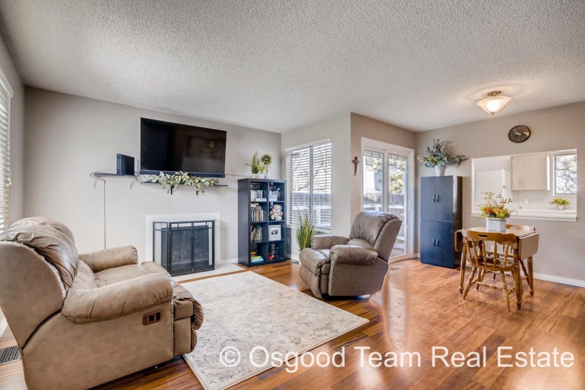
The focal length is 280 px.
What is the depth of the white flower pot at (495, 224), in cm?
326.2
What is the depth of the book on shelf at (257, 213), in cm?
502.7
